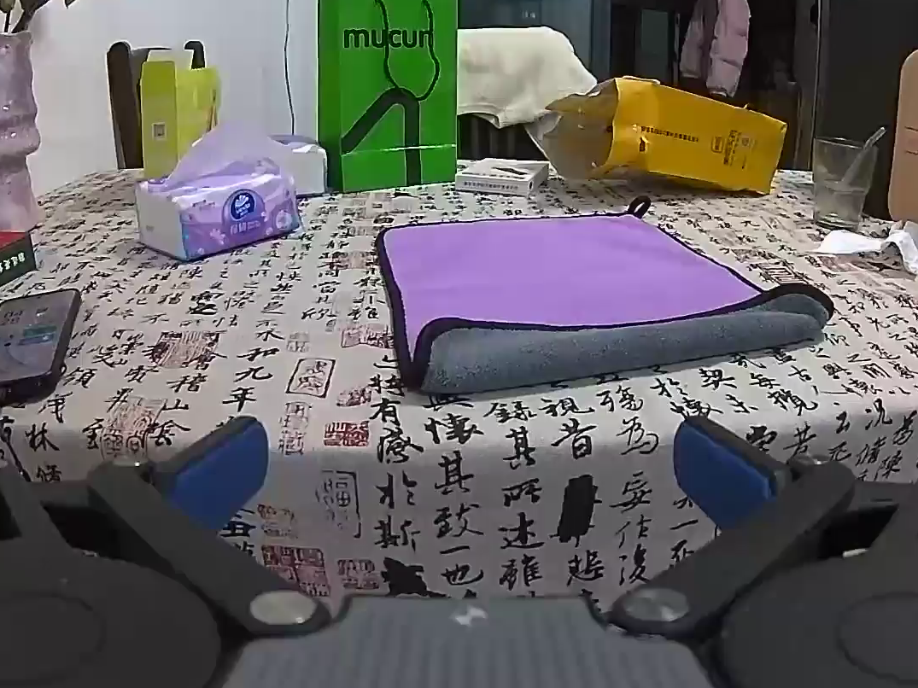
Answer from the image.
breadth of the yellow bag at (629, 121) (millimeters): 112
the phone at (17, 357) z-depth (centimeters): 32.5
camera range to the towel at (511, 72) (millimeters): 1707
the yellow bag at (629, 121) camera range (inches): 28.7
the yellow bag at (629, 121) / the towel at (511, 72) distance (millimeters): 1045
